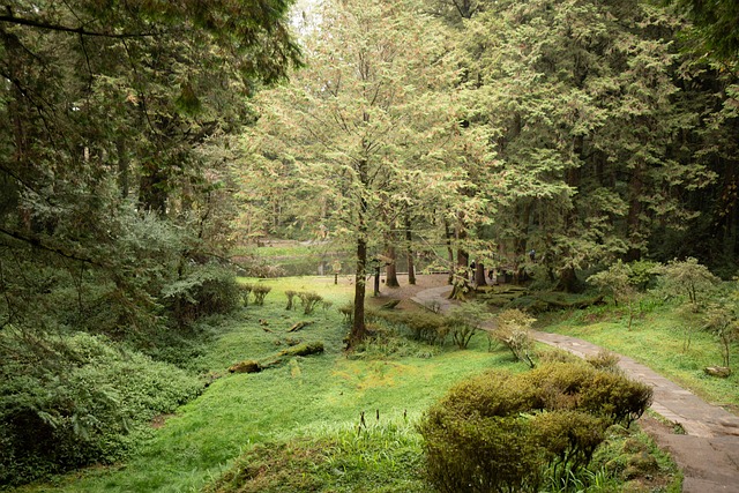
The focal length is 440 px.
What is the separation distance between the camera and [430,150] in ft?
41.1

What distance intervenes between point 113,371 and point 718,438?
33.7 feet

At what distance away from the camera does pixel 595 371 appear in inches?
212

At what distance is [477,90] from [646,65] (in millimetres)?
5772

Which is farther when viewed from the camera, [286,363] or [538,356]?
[286,363]

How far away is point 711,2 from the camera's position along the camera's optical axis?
4781mm

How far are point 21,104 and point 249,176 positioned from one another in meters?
6.57

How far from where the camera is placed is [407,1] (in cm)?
1727

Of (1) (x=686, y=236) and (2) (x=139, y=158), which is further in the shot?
(1) (x=686, y=236)

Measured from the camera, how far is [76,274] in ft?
16.2

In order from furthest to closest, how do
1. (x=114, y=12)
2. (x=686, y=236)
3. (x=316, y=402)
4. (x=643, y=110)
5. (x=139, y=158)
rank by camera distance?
(x=686, y=236)
(x=643, y=110)
(x=316, y=402)
(x=139, y=158)
(x=114, y=12)

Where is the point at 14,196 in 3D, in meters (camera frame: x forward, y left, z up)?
(12.02, 9.62, 1.34)

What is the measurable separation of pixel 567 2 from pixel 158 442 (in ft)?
58.6

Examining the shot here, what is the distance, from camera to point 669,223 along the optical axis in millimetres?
17188

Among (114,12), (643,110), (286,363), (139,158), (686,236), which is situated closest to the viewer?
(114,12)

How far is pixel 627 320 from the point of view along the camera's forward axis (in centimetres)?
1301

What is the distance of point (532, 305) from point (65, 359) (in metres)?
14.8

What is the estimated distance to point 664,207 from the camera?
15.3m

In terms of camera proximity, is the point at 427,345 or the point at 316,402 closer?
the point at 316,402

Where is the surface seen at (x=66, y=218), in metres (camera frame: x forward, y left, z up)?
(9.12, 6.23, 0.57)

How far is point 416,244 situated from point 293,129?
4.97 m

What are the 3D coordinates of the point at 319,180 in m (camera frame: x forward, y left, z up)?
(11.72, 1.33, 1.74)

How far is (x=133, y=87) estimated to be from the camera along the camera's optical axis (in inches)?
204
